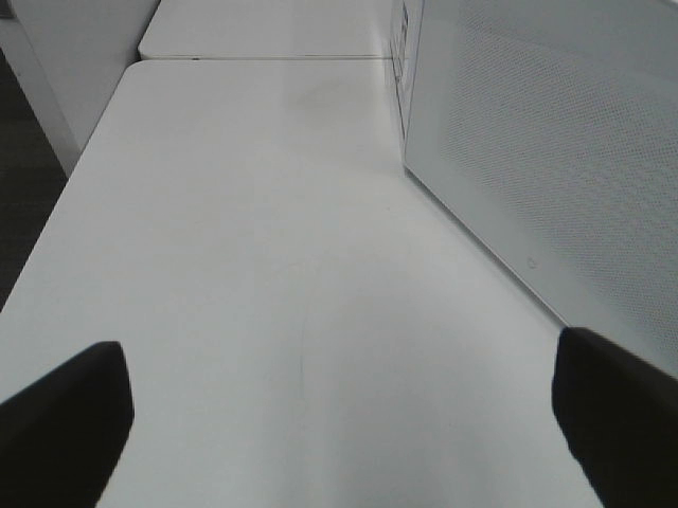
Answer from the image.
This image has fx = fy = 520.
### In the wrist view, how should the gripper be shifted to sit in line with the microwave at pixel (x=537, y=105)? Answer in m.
0.139 m to the right / 0.026 m up

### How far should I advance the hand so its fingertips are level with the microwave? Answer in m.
Approximately 0.257 m

